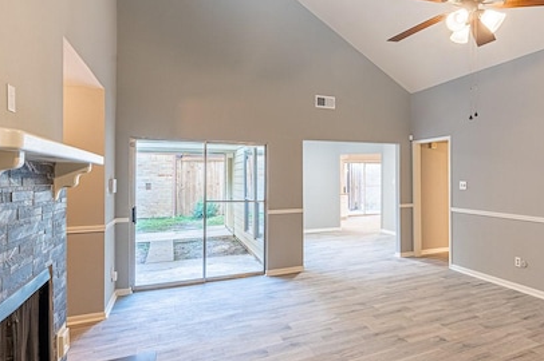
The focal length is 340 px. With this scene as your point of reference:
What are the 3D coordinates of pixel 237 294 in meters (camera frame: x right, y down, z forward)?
(-0.39, 1.51, 4.63)

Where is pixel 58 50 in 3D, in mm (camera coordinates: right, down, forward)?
(-1356, -859, 2508)

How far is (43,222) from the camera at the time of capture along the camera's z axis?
251 cm

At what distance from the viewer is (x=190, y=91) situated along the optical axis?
504 centimetres

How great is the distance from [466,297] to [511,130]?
2.34m

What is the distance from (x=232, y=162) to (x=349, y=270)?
8.48 ft

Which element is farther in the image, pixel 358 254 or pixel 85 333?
pixel 358 254

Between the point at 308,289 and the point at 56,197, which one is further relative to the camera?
the point at 308,289

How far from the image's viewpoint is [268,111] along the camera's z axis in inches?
210

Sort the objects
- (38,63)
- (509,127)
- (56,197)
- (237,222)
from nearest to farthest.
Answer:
1. (38,63)
2. (56,197)
3. (509,127)
4. (237,222)

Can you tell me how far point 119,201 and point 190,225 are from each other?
3.53 feet

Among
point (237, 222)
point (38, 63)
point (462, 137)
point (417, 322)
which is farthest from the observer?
point (237, 222)

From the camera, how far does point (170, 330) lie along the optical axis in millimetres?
3692

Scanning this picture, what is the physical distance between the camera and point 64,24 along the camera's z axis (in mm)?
2630

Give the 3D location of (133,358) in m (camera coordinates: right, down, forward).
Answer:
(-1.10, 1.48, 3.08)

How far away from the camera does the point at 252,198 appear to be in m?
5.54

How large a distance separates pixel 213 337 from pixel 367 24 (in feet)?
15.3

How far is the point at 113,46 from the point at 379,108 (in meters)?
4.11

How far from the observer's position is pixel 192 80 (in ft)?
16.5

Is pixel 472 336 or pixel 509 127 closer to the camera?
pixel 472 336

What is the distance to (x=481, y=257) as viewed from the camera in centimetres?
465

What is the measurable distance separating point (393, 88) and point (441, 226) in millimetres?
2927

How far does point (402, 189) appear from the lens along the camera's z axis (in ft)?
20.0
